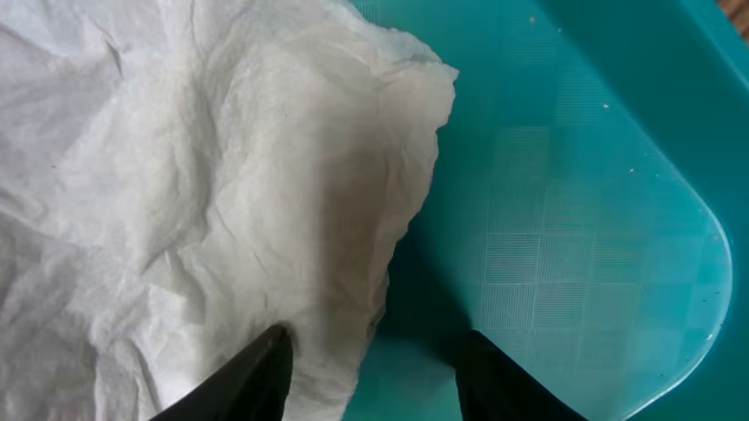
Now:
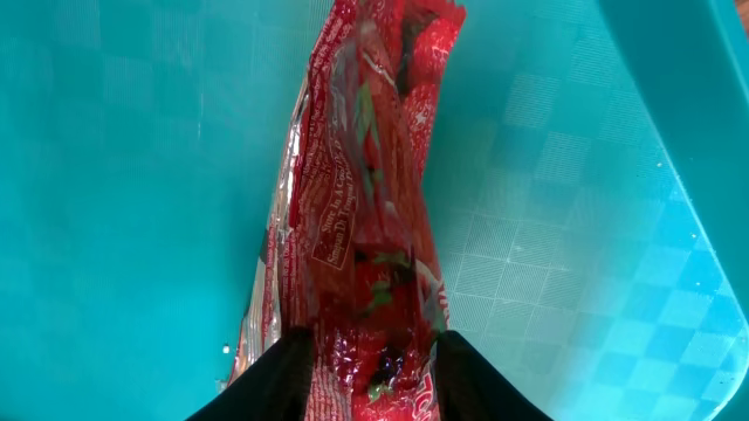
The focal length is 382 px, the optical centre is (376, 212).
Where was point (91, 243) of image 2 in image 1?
out of view
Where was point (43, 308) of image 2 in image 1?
out of view
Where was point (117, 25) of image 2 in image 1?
out of view
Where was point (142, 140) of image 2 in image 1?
out of view
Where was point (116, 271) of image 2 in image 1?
out of view
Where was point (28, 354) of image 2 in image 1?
out of view
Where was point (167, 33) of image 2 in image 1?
out of view
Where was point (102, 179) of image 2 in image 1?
out of view
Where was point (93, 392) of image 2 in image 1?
out of view
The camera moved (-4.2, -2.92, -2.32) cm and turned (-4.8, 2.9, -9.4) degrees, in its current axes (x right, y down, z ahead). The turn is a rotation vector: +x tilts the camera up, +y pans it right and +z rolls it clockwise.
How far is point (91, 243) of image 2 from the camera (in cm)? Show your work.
Same point in image 1: out of view, so can't triangulate
Depth ≈ 11.3 cm
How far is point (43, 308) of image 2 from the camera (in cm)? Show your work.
Same point in image 1: out of view, so can't triangulate
Depth ≈ 12.1 cm
